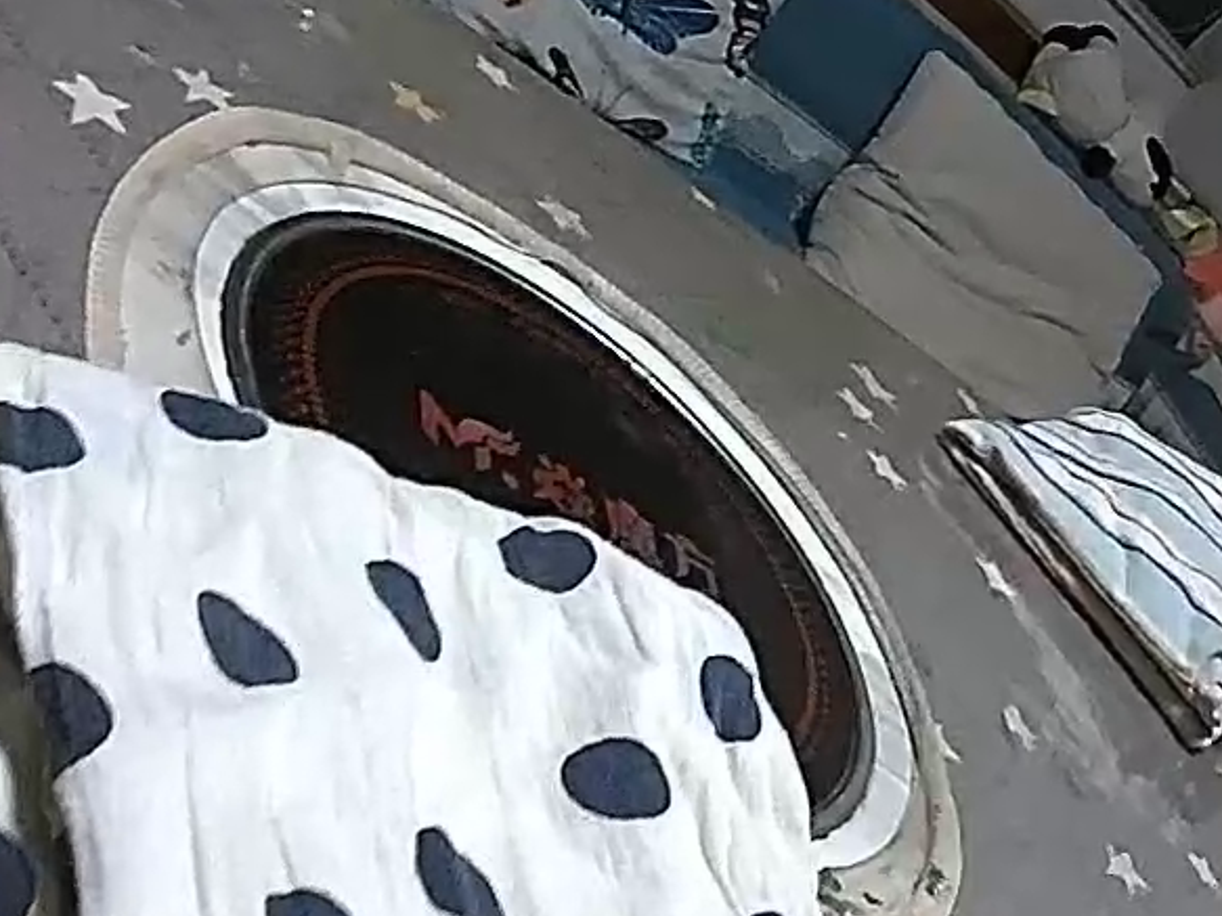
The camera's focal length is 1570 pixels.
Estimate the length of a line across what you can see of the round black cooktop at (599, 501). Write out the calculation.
Real size ≈ 23.5 cm
Edges: (256, 240), (865, 703)
Size in pixels = √((865 − 256)² + (703 − 240)²) = 765 px
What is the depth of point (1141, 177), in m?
2.500
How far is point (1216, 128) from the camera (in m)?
3.004
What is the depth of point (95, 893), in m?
0.186
